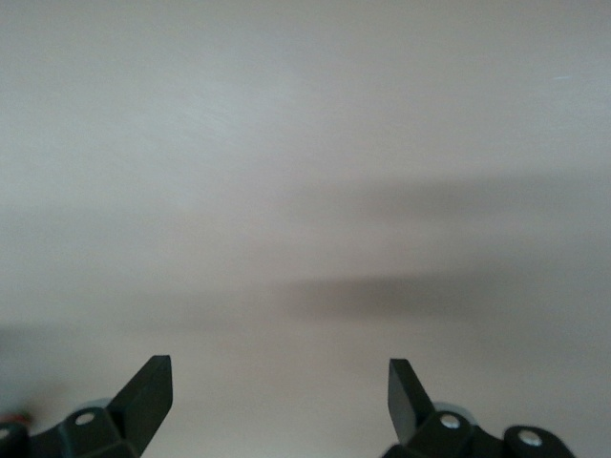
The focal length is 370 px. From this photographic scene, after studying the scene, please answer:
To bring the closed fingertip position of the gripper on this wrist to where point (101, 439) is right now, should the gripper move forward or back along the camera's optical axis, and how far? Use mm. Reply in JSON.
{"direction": "back", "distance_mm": 67}

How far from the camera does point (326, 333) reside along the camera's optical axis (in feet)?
1.044

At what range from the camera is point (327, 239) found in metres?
0.301

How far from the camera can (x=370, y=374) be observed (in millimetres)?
322

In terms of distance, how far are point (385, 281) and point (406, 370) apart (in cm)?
17.2

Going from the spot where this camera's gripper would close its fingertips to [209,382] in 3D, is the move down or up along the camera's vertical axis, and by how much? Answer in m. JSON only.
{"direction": "down", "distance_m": 0.080}

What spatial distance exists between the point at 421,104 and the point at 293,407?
0.923 feet

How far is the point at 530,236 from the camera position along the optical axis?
285 millimetres

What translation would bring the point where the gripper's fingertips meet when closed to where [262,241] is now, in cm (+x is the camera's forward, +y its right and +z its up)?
(14.3, -2.7, 5.0)

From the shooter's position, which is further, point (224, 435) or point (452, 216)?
point (224, 435)

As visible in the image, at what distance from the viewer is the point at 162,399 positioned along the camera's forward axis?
14.1 cm

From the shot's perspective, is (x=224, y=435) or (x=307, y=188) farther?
(x=224, y=435)

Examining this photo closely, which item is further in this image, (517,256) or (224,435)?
(224,435)

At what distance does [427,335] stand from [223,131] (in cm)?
23.6

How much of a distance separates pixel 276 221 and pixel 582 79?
0.245m

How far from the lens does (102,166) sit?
0.305 meters

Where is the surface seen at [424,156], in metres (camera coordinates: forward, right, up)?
(0.280, 0.088, 0.057)

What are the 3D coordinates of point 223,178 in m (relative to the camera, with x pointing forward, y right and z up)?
(0.298, -0.068, 0.042)

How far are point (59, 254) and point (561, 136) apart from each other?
0.421m

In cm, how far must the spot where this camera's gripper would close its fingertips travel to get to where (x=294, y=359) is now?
17.1

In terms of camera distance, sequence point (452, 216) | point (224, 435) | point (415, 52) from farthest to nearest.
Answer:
1. point (224, 435)
2. point (452, 216)
3. point (415, 52)

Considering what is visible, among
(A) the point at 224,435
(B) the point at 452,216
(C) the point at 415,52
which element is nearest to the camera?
(C) the point at 415,52

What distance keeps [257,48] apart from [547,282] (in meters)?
0.290

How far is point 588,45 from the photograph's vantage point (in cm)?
25.3

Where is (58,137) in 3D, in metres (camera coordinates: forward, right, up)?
(0.304, -0.207, 0.077)

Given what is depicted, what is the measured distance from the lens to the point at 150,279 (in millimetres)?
323

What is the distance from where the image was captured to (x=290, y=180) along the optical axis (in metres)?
0.293
